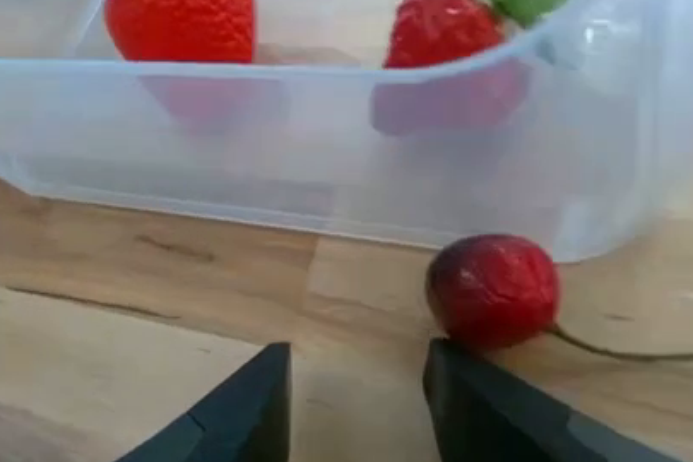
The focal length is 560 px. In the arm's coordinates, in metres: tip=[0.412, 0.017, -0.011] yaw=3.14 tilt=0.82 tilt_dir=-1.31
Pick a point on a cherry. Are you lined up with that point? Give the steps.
Cherry: pixel (495, 290)
Where the gripper would land if lowered vertically: (379, 380)
Gap right in the picture ~ 0.025 m
Gap up in the picture ~ 0.010 m
Picture right, in the arm's axes = (cos(yaw), sin(yaw)) = (cos(3.14), sin(3.14)) = (-1.000, 0.002)
Picture up, in the arm's axes = (-sin(yaw), cos(yaw)) = (-0.002, -1.000)
Move = gap right * picture right + gap up * picture up = 0.025 * (-1.000, 0.002) + 0.010 * (-0.002, -1.000) = (-0.025, -0.010) m
Goal = tip + move = (0.412, 0.017) + (-0.025, -0.010) = (0.387, 0.007) m
Distance to move = sqrt((-0.025)**2 + (-0.010)**2) = 0.027 m
Lined up (within 0.02 m)? 0.027 >= 0.02, so no
